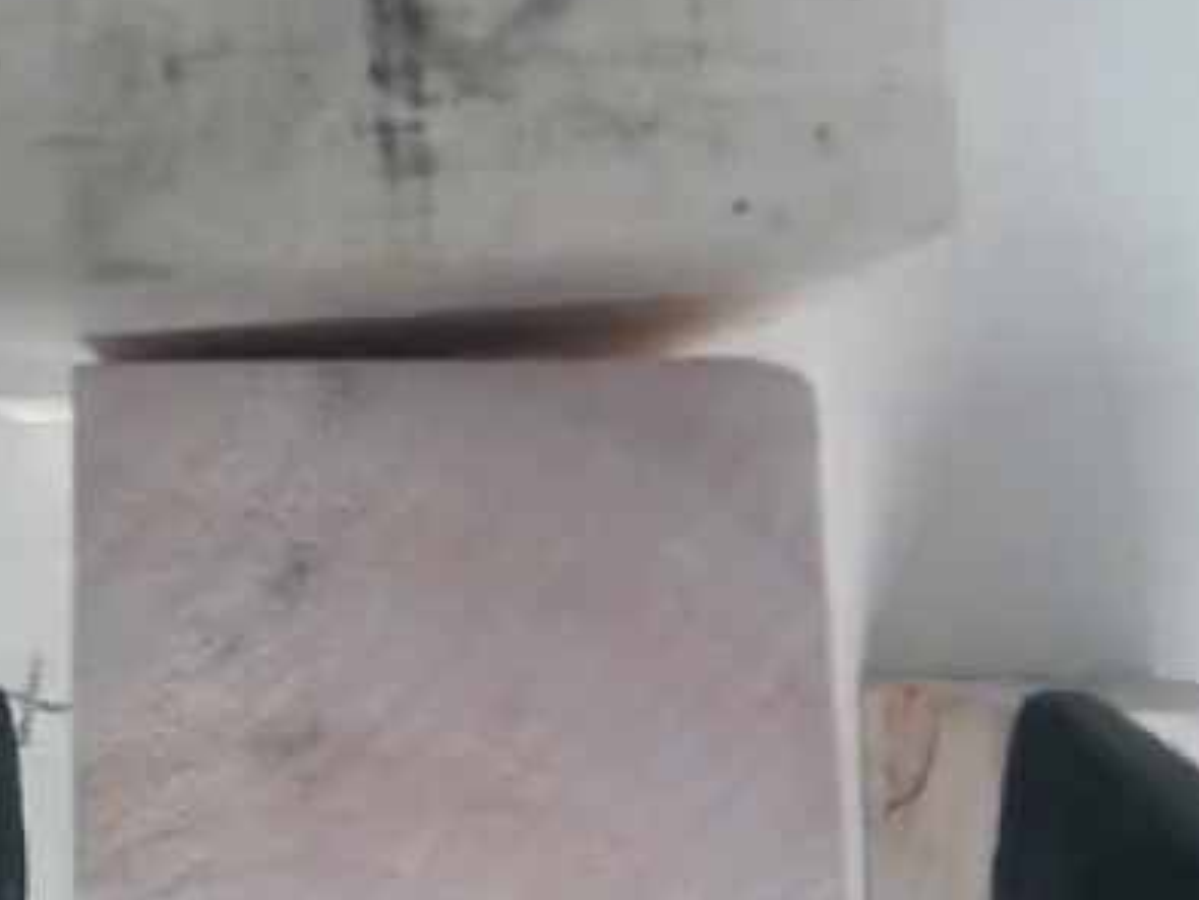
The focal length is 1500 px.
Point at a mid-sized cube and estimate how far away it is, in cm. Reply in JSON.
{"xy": [450, 758], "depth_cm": 10.9}
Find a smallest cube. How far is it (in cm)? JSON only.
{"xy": [925, 883], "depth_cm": 16.4}
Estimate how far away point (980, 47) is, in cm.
19.5
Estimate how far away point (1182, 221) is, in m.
0.196
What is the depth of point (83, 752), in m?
0.106
